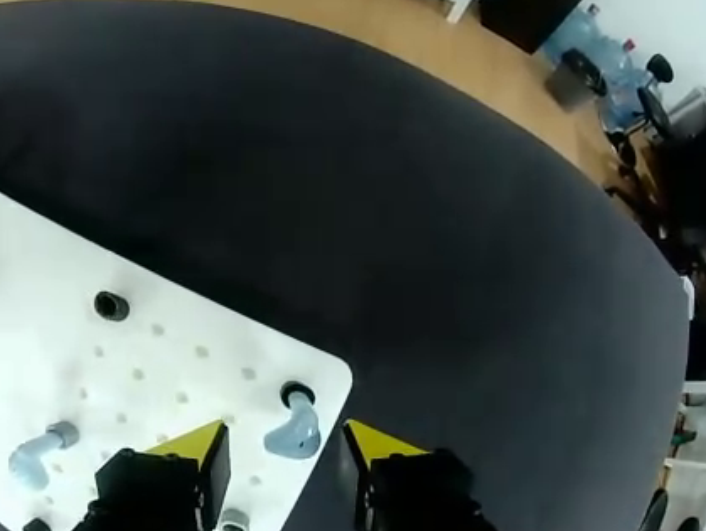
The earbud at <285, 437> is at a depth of 3.8 inches.
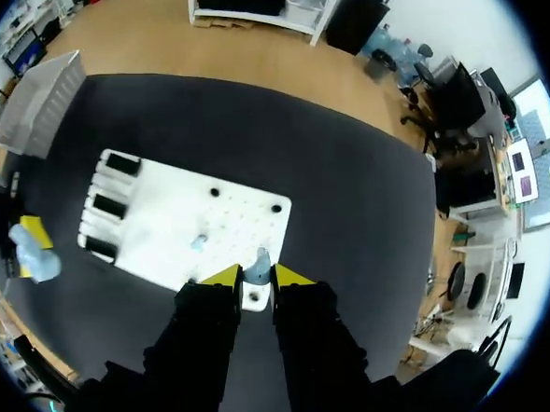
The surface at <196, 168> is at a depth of 9.7 inches.
